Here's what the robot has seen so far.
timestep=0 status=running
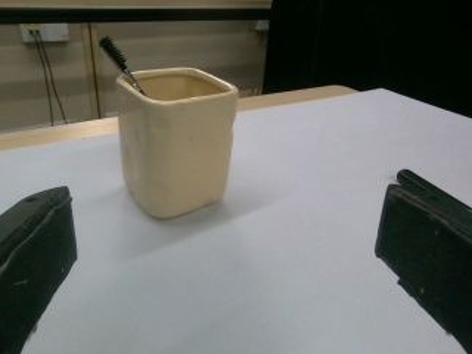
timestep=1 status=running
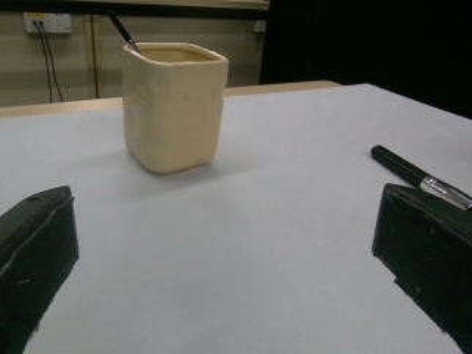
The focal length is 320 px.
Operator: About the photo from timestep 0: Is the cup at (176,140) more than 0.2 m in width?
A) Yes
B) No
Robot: B
